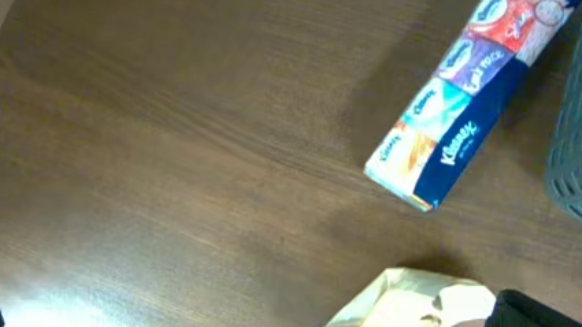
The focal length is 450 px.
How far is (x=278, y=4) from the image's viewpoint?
1.693ft

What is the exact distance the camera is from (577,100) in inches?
15.31

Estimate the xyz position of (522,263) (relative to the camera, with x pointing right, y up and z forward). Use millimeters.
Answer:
(219, -95, 433)

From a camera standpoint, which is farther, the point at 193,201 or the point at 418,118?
the point at 193,201

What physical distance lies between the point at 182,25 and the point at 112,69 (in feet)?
0.33

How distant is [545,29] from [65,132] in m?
0.52

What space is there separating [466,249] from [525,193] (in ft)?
0.26

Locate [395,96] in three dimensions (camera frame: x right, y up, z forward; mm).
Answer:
(110, 71, 479)

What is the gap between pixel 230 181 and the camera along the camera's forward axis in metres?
0.48

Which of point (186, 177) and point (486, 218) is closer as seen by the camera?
point (486, 218)

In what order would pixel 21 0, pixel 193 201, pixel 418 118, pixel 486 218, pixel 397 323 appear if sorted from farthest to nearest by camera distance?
pixel 21 0, pixel 193 201, pixel 486 218, pixel 418 118, pixel 397 323

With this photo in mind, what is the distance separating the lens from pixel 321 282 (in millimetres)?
449

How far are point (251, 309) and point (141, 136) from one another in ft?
0.75

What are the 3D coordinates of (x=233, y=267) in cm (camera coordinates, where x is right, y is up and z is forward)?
(-6.0, -10.8, 46.1)

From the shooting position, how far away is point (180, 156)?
19.35 inches

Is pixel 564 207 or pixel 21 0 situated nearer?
pixel 564 207

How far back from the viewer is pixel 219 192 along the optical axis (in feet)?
1.57

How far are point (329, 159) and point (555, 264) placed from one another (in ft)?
0.77

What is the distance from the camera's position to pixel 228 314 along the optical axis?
1.483ft

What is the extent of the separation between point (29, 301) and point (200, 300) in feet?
0.65

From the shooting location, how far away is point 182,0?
0.53 meters

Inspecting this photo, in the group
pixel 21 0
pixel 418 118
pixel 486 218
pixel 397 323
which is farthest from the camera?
pixel 21 0

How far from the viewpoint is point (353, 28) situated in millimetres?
500
